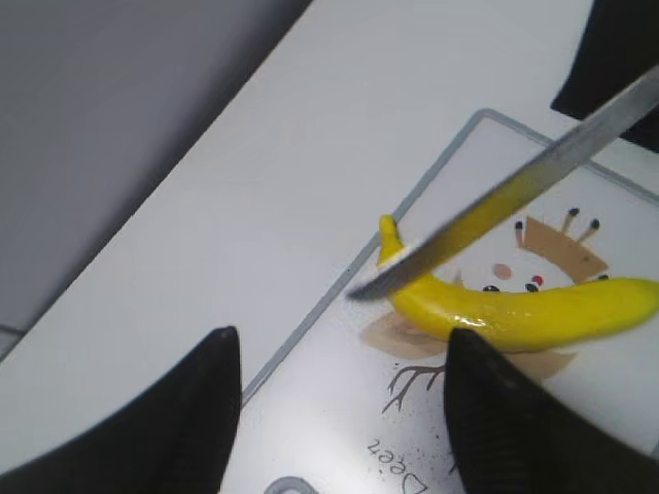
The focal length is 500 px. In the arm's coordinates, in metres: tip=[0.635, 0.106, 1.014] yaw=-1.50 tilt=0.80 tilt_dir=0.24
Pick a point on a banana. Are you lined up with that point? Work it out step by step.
Banana: at (559, 316)
Spot straight below the gripper: (395, 429)
Offset right in the image ≈ 0.103 m
Offset up in the image ≈ 0.062 m
Image right, in the arm's axes = (cos(yaw), sin(yaw)) = (cos(-1.50), sin(-1.50)) = (0.071, -0.997)
Image up, in the arm's axes = (-sin(yaw), cos(yaw)) = (0.997, 0.071)
Move = offset right × image right + offset up × image up = 0.103 × (0.071, -0.997) + 0.062 × (0.997, 0.071) = (0.069, -0.098) m
Target = tip + move = (0.635, 0.106) + (0.069, -0.098) = (0.704, 0.008) m
Distance to move = √(0.069² + (-0.098)²) = 0.120 m
Lined up (within 0.02 m)? 0.120 ≥ 0.02, so no
